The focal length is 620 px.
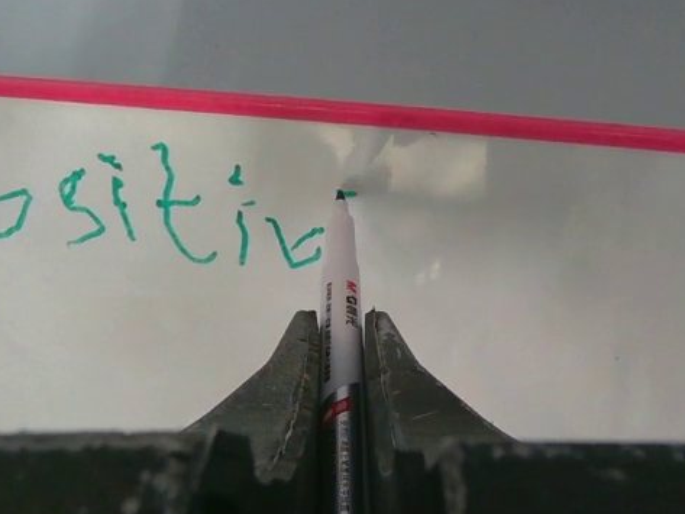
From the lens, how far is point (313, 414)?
0.088 meters

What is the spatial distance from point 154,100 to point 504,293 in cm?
12.8

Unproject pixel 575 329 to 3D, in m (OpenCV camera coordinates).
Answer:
(0.080, 0.025, 0.214)

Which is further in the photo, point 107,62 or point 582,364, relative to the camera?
point 107,62

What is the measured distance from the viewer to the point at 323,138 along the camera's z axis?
187 millimetres

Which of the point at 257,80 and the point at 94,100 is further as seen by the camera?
the point at 257,80

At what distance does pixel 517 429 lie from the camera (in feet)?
0.799

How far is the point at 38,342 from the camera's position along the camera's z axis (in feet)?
0.823

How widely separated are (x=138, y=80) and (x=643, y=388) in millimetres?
388

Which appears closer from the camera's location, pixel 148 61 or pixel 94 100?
pixel 94 100

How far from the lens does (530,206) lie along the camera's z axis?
0.625 feet

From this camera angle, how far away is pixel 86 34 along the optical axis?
0.465m

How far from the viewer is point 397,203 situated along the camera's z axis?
0.196 m

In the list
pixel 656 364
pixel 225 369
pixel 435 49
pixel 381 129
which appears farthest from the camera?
pixel 435 49

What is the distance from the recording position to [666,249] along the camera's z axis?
193mm

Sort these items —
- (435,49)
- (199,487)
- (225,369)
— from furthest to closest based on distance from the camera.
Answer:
(435,49) > (225,369) > (199,487)

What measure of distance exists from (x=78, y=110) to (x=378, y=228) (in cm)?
10.0

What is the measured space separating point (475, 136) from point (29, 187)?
0.147m

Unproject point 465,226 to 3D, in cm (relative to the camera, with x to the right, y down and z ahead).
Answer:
(3.9, -1.0, 19.7)

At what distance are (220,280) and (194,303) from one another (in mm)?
16

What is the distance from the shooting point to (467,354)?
0.741 ft

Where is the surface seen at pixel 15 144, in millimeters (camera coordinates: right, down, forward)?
(-105, -36, 200)

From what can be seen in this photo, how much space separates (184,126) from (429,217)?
3.18 inches
